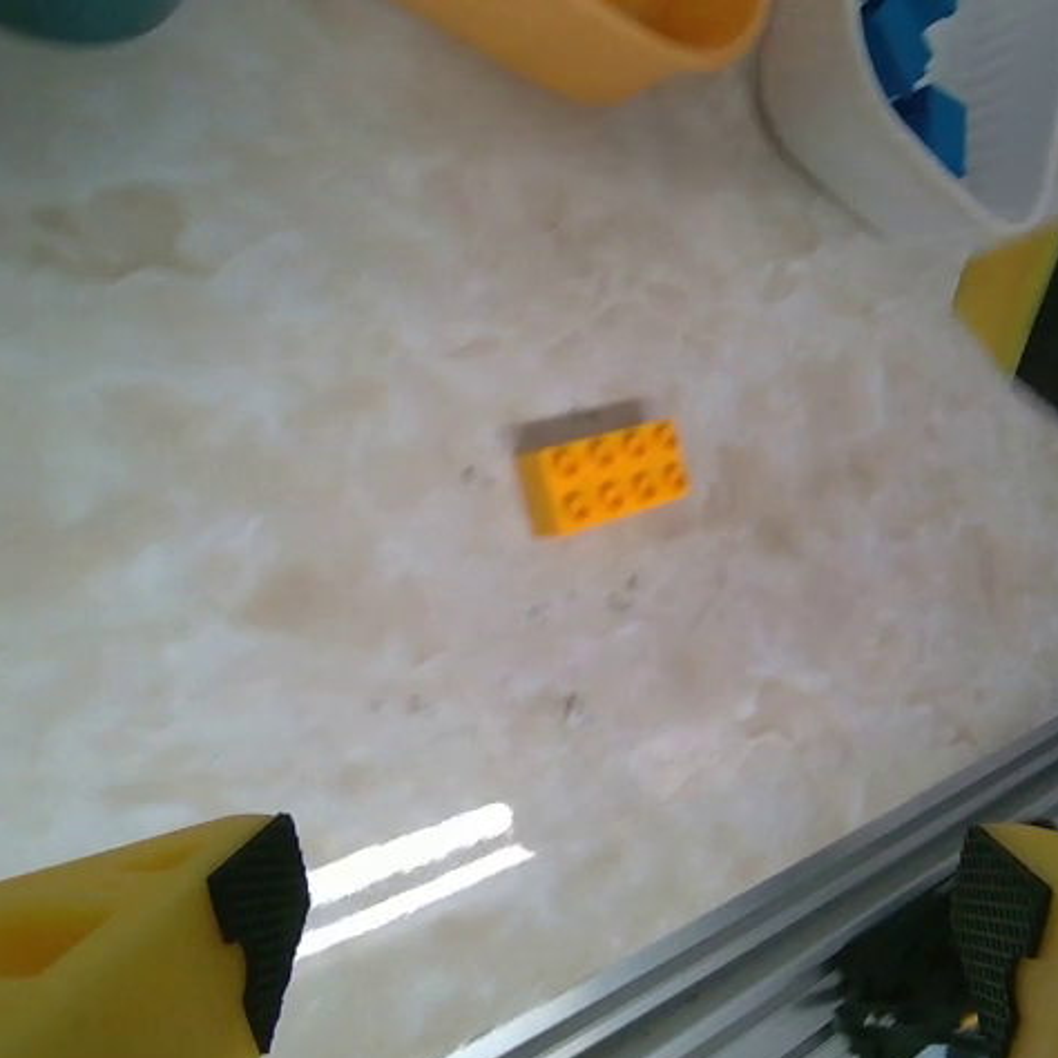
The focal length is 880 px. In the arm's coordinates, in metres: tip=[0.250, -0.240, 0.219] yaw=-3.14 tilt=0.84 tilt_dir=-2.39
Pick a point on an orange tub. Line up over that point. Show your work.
Orange tub: pixel (597, 50)
Spot straight below the gripper: (183, 700)
Gap right in the image ≈ 0.106 m
Gap up in the image ≈ 0.215 m
Image right, in the arm's axes = (cos(yaw), sin(yaw)) = (cos(-3.14), sin(-3.14)) = (-1.000, -0.002)
Image up, in the arm's axes = (-sin(yaw), cos(yaw)) = (0.002, -1.000)
Move = gap right × image right + gap up × image up = 0.106 × (-1.000, -0.002) + 0.215 × (0.002, -1.000) = (-0.106, -0.215) m
Goal = tip + move = (0.250, -0.240) + (-0.106, -0.215) = (0.144, -0.455) m
Length of the move = √((-0.106)² + (-0.215)²) = 0.240 m
Lined up to begin with (within 0.02 m)? 0.240 ≥ 0.02, so no
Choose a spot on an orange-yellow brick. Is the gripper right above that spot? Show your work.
Orange-yellow brick: pixel (597, 481)
Spot straight below the gripper: (183, 700)
Gap right in the image ≈ 0.131 m
Gap up in the image ≈ 0.074 m
Image right, in the arm's axes = (cos(yaw), sin(yaw)) = (cos(-3.14), sin(-3.14)) = (-1.000, -0.002)
Image up, in the arm's axes = (-sin(yaw), cos(yaw)) = (0.002, -1.000)
Move = gap right × image right + gap up × image up = 0.131 × (-1.000, -0.002) + 0.074 × (0.002, -1.000) = (-0.131, -0.074) m
Goal = tip + move = (0.250, -0.240) + (-0.131, -0.074) = (0.119, -0.314) m
Length of the move = √((-0.131)² + (-0.074)²) = 0.150 m
Lined up (within 0.02 m)? 0.150 ≥ 0.02, so no
